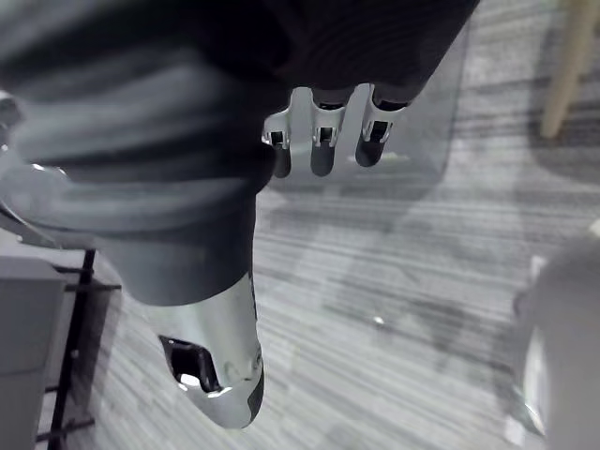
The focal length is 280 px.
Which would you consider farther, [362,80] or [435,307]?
[435,307]

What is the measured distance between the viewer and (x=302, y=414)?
2.416ft

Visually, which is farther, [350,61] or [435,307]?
[435,307]

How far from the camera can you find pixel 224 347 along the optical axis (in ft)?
0.208

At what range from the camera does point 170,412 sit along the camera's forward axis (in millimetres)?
1104

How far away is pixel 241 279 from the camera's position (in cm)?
6.2

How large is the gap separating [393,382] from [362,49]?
684 millimetres

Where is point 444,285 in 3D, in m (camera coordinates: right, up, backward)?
(0.307, -0.100, -0.566)

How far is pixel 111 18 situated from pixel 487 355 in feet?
2.158

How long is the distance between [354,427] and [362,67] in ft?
2.511

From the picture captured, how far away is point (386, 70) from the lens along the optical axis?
74 millimetres

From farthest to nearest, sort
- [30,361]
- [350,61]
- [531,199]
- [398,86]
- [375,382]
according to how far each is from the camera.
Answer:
[30,361], [375,382], [531,199], [398,86], [350,61]

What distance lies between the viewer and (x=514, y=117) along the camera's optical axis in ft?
1.717

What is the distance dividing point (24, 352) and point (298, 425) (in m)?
1.173

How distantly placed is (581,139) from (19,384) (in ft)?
6.222

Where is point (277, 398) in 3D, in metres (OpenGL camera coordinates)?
(-0.039, -0.458, -0.790)

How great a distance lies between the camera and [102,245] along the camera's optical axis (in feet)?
0.173

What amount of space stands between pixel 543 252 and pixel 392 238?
0.853 ft

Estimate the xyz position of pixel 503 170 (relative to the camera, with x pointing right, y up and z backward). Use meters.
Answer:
(0.396, 0.122, -0.526)

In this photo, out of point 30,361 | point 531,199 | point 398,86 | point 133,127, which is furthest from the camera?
point 30,361

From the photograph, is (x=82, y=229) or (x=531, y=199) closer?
(x=82, y=229)

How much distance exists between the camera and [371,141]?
15.9 centimetres

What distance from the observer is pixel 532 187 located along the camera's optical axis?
1.634 feet
